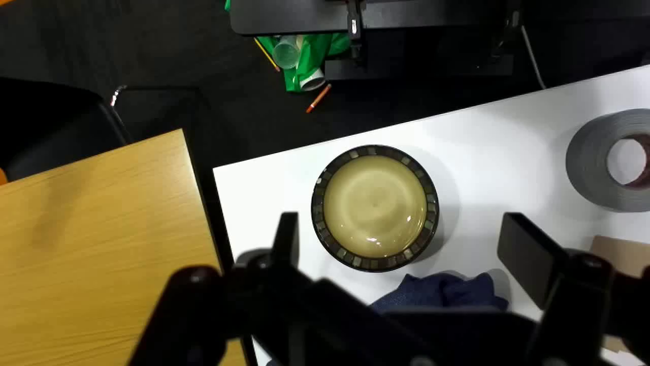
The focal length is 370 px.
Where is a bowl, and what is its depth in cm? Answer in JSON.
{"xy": [375, 206], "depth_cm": 63.5}
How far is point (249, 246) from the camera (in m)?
0.682
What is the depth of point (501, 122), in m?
0.605
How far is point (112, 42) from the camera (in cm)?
157.3
